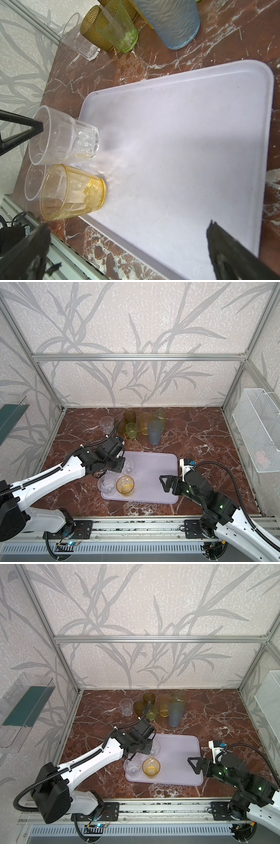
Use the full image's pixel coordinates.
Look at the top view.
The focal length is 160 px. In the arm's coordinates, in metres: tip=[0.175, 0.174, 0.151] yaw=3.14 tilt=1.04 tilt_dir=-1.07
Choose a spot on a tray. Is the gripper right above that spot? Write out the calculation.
Tray: pixel (199, 145)
Spot straight below the gripper: (197, 220)
Gap right in the picture ~ 0.018 m
Gap up in the picture ~ 0.089 m
Picture right, in the arm's axes = (cos(yaw), sin(yaw)) = (cos(3.14), sin(3.14)) = (-1.000, 0.002)
Picture up, in the arm's axes = (-sin(yaw), cos(yaw)) = (-0.002, -1.000)
Move = gap right * picture right + gap up * picture up = 0.018 * (-1.000, 0.002) + 0.089 * (-0.002, -1.000) = (-0.018, -0.089) m
Goal = tip + move = (0.175, 0.174) + (-0.018, -0.089) = (0.157, 0.085) m
Length of the move = sqrt((-0.018)**2 + (-0.089)**2) = 0.091 m
Lined up (within 0.02 m)? 0.091 >= 0.02, so no
